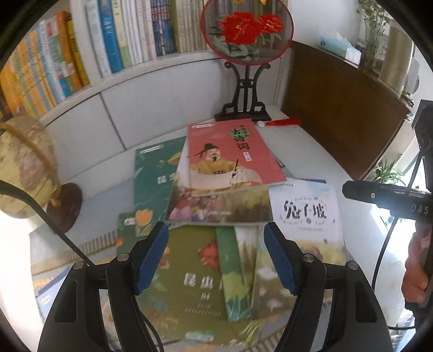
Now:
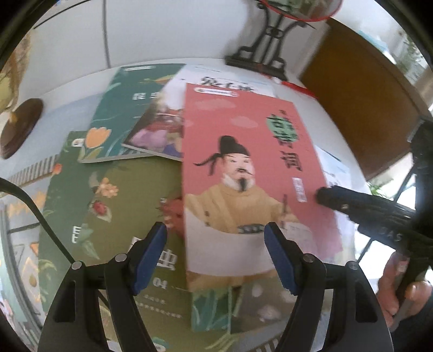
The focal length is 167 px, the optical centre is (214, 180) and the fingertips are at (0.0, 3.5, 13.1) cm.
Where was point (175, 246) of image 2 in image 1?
[211, 273]
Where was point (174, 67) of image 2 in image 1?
[178, 143]
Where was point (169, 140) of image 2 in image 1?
[193, 212]
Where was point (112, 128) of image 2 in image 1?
[152, 209]
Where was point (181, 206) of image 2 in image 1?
[212, 251]
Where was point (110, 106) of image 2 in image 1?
[144, 191]
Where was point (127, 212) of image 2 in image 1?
[179, 261]
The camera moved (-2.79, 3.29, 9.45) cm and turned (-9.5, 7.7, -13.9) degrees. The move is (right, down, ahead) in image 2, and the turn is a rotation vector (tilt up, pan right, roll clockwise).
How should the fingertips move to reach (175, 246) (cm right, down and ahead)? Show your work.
Same point in image 1: (211, 273)
Lens distortion: too large to triangulate
Depth by eye ≈ 12.3 cm
Right of the camera ≈ -3.1 cm
Down from the camera ≈ 5.2 cm
Offset = (right, down, depth) - fingertips = (-3.1, 5.2, 12.3) - (0.0, 3.5, 13.1) = (-3.1, 1.7, -0.8) cm
Between the fingers? maybe
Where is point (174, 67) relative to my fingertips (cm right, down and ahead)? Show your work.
Same point in image 1: (178, 143)
Lens distortion: too large to triangulate
Depth by eye ≈ 23.5 cm
Right of the camera ≈ -7.0 cm
Down from the camera ≈ -19.7 cm
Offset = (right, down, depth) - fingertips = (-7.0, -19.7, 23.5) - (0.0, 3.5, 13.1) = (-7.0, -23.2, 10.4) cm
Between the fingers? no
